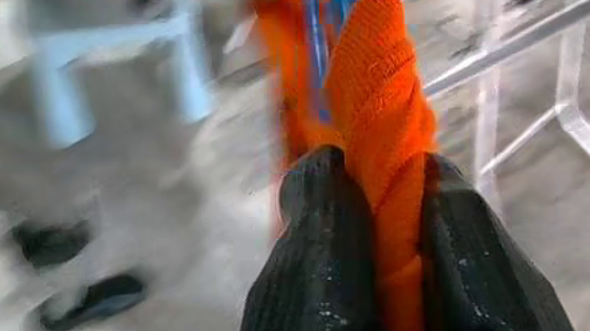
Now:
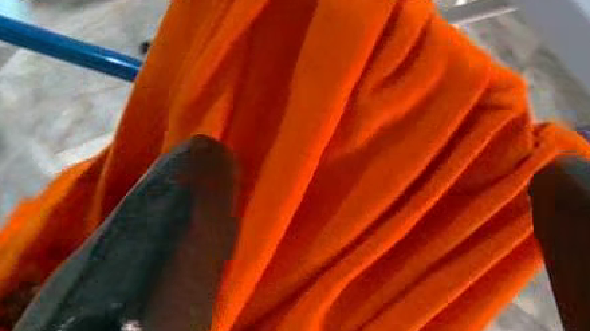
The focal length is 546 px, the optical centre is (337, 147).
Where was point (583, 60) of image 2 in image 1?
out of view
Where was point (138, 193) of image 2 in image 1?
on the gripper
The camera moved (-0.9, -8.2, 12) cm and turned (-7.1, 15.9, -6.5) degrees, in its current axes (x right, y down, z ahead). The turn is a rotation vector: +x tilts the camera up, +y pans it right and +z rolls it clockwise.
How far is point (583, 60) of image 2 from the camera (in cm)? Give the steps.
In image 1: out of view, so can't triangulate
Estimated depth ~ 43.7 cm
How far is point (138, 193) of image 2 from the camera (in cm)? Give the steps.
In image 1: it moves with the camera, so can't triangulate
Estimated depth ~ 7.4 cm
